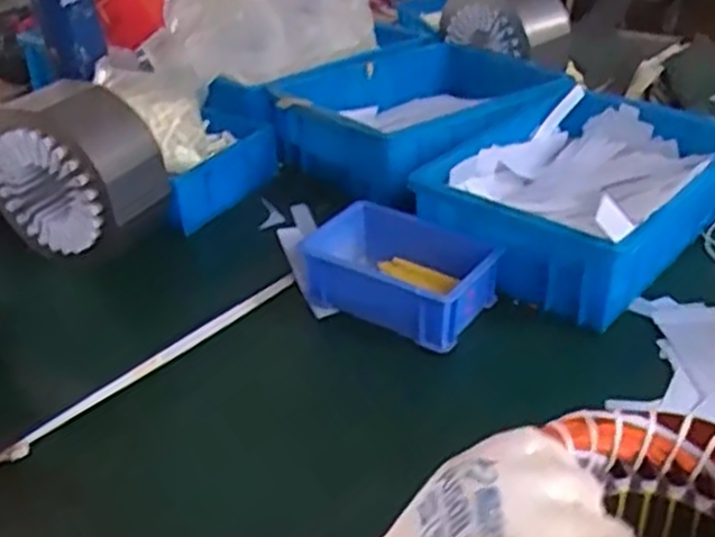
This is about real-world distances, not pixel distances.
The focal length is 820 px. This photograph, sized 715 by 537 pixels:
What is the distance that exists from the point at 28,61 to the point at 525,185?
0.65 metres

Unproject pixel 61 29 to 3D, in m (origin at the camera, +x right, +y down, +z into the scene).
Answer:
(-0.313, -0.252, 0.891)

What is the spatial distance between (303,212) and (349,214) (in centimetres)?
10.2

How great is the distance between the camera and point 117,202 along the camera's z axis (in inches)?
27.33

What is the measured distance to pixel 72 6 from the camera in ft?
2.92

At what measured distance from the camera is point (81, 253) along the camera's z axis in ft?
2.42

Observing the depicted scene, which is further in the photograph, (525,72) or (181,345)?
(525,72)

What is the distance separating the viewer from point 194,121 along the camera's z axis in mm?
854

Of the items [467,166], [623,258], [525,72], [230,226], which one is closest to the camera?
[623,258]

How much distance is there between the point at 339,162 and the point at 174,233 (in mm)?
184

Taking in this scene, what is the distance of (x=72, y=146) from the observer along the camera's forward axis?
71.5cm

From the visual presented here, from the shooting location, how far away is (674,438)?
1.142ft

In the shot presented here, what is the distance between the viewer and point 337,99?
3.036 ft

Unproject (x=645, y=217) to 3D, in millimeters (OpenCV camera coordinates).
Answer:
(219, -39, 621)

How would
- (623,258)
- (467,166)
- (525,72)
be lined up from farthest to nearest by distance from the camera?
(525,72) > (467,166) > (623,258)

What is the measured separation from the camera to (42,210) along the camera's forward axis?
29.02 inches

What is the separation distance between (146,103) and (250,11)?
159 millimetres

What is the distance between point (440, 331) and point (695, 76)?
68.3cm

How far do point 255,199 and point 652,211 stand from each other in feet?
1.36

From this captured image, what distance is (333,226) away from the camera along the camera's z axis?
720 mm

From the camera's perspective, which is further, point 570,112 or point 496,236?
point 570,112

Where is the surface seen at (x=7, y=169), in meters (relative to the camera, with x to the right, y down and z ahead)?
(-0.302, -0.086, 0.725)

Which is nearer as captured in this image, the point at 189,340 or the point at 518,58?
the point at 189,340
